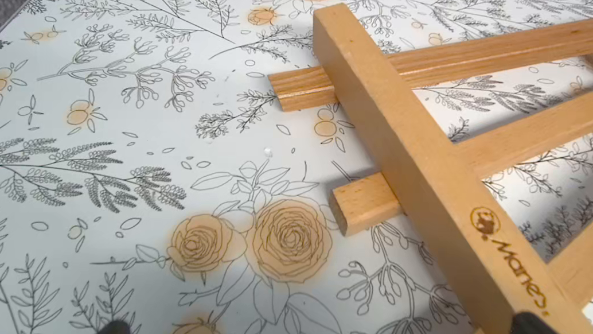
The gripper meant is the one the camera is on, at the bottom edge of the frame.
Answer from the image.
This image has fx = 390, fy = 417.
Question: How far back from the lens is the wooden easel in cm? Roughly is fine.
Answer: 16 centimeters

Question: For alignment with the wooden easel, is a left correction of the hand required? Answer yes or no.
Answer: No

